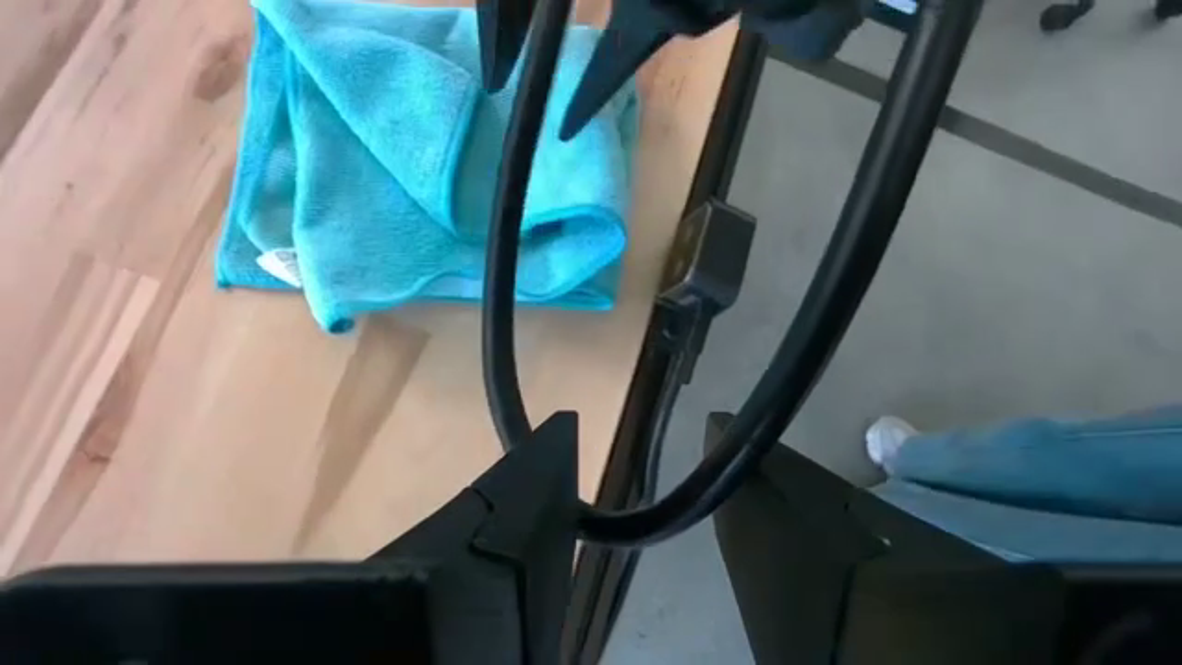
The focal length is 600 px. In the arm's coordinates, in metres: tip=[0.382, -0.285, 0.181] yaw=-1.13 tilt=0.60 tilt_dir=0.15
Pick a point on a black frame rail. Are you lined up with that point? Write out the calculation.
Black frame rail: at (641, 401)
Going straight down, the gripper lands at: (542, 463)
Error right in the image ≈ 0.051 m
Error up in the image ≈ 0.031 m
Image right, in the arm's axes = (cos(yaw), sin(yaw)) = (cos(-1.13), sin(-1.13)) = (0.427, -0.904)
Image up, in the arm's axes = (-sin(yaw), cos(yaw)) = (0.904, 0.427)
Move = error right × image right + error up × image up = 0.051 × (0.427, -0.904) + 0.031 × (0.904, 0.427) = (0.050, -0.033) m
Goal = tip + move = (0.382, -0.285) + (0.050, -0.033) = (0.432, -0.318) m
Length of the move = √(0.050² + (-0.033)²) = 0.060 m
Lined up (within 0.02 m)? 0.060 ≥ 0.02, so no
